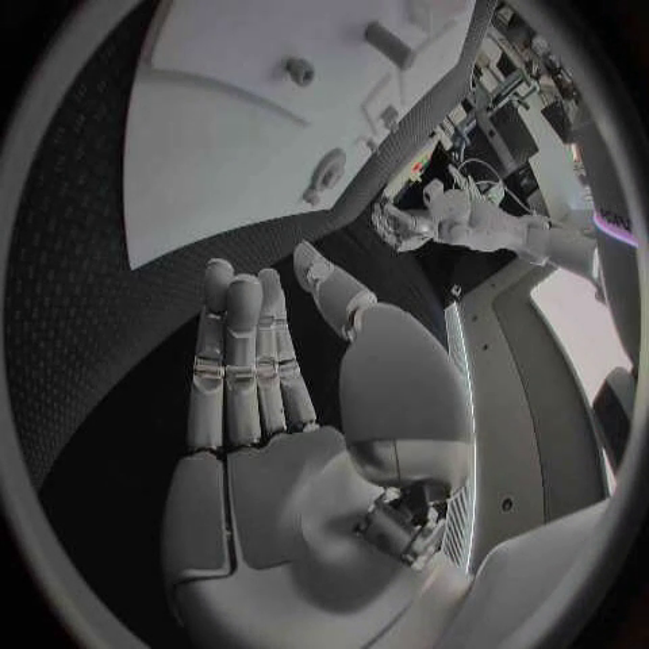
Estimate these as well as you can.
With the disc at pixel <325, 168> set to zero depth, the spot at <244, 267> sits at 0.063 meters.
By my estimate, the spot at <467, 331> is 1.855 meters from the camera.
In this photo, of the spot at <299, 237> and the spot at <321, 160>, the one closer to the camera is the spot at <321, 160>.
A string stretched from the board at pixel <217, 150> to the disc at pixel <325, 168> would measure 0.155 meters.
The distance between the lens and the board at pixel <217, 150> is 0.088 meters.
